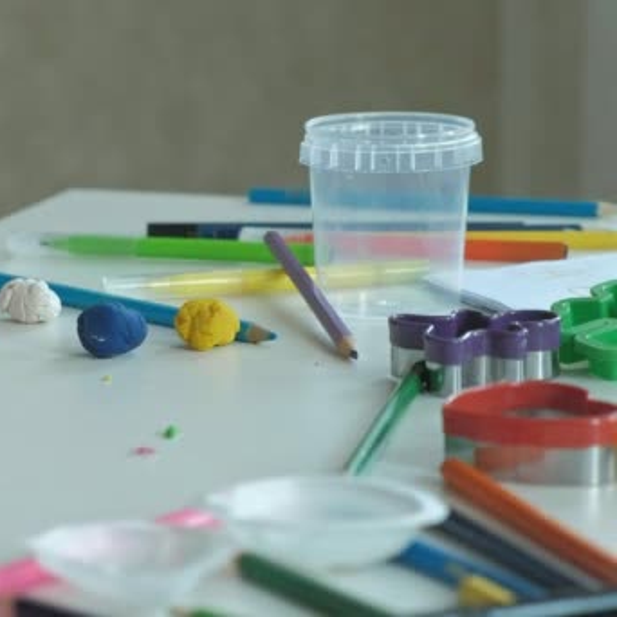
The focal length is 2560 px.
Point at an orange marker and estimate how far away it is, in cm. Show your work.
Position in the image: (473, 248)
Edges: (285, 237), (567, 255)
Apparent size = sqrt((567 - 285)^2 + (255 - 237)^2) = 283 px
Actual size: about 10.7 cm
Distance from the camera = focal length * actual size / apparent size = 2560 * 10.7 / 283 = 96.8 cm
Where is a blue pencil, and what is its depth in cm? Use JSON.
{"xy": [96, 298], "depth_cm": 91.1}
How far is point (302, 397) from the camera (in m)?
0.797
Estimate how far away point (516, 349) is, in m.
0.786
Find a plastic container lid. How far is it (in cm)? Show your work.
Position in the image: (327, 518)
Edges: (206, 506), (444, 518)
Apparent size = sqrt((444 - 206)^2 + (518 - 506)^2) = 238 px
Actual size: about 6.2 cm
Distance from the camera = focal length * actual size / apparent size = 2560 * 6.2 / 238 = 66.7 cm
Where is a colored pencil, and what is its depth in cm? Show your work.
Position in the image: (307, 224)
Edges: (145, 231), (578, 224)
Apparent size = sqrt((578 - 145)^2 + (231 - 224)^2) = 433 px
Actual size: about 17.3 cm
Distance from the camera = focal length * actual size / apparent size = 2560 * 17.3 / 433 = 102.3 cm
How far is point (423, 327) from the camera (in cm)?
80.3
